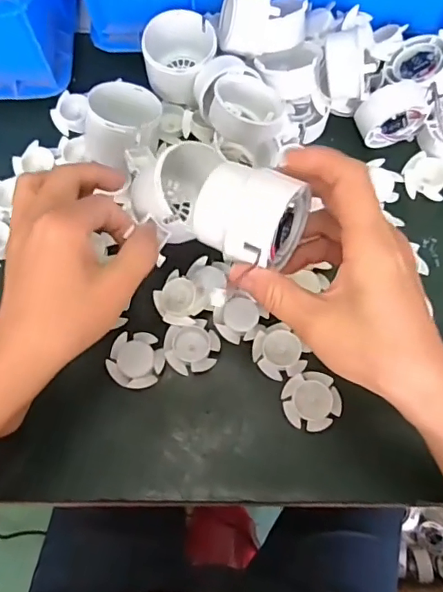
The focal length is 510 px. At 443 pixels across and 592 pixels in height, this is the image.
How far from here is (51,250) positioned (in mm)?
271

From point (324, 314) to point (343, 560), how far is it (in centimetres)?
38.4

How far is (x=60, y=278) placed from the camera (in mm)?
271

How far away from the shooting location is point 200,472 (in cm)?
36.1

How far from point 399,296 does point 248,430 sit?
0.568ft

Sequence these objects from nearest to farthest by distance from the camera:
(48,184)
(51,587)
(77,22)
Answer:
(48,184) < (77,22) < (51,587)

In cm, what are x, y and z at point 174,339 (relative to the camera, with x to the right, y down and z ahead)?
(-3.5, 3.3, 38.1)

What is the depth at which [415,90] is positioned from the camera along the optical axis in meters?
0.399

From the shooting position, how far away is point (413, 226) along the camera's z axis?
0.415 meters

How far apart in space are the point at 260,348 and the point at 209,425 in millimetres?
67

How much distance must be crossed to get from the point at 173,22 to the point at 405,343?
0.328m

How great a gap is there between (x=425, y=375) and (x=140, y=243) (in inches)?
6.75

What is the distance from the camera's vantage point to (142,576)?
1.773 ft

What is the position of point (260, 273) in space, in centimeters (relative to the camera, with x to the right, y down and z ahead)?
(2.1, -1.2, 26.6)

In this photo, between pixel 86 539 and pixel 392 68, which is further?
pixel 86 539

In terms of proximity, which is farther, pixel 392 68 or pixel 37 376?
pixel 392 68

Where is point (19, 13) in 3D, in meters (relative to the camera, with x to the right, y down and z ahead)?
(-0.145, -0.202, 0.363)

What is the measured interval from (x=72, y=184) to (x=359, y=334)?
189 mm

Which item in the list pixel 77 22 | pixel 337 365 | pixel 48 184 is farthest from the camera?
pixel 77 22

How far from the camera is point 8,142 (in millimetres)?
449

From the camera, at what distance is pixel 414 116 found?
0.410 m

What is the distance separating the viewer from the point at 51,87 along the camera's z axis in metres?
0.441

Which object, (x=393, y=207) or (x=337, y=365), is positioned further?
(x=393, y=207)
